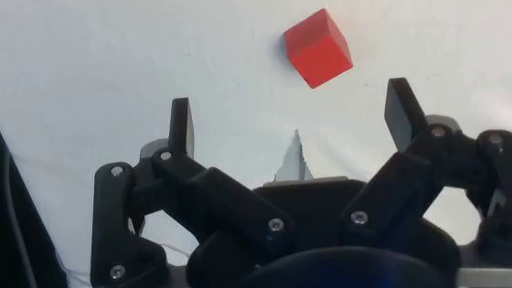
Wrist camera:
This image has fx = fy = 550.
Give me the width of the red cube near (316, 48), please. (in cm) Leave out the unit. 5.9
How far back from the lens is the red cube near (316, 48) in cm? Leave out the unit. 54.8
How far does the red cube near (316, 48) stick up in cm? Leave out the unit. 5.3
